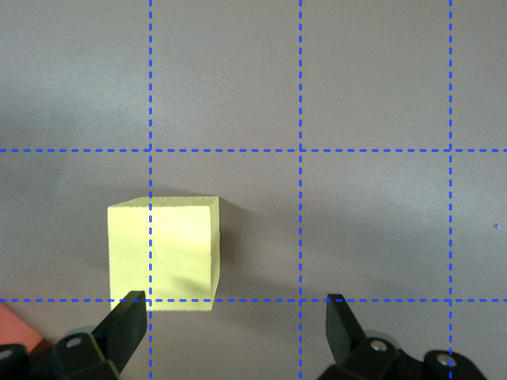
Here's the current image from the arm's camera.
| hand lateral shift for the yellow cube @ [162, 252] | left by 4.4 centimeters |
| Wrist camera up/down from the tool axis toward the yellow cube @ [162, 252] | up |
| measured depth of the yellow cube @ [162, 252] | 18.0 centimeters |
